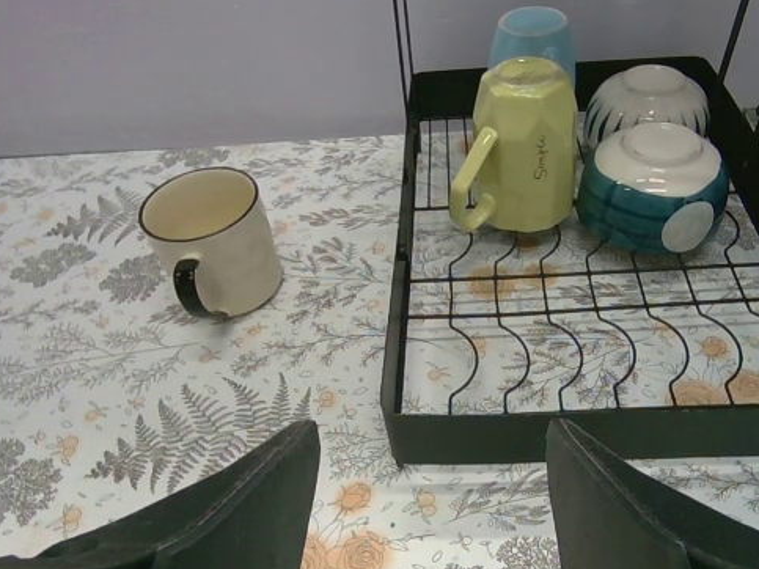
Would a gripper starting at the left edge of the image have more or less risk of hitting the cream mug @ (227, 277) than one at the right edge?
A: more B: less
A
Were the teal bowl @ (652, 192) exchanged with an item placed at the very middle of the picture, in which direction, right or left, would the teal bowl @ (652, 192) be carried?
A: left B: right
A
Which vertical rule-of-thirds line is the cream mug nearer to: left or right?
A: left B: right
A
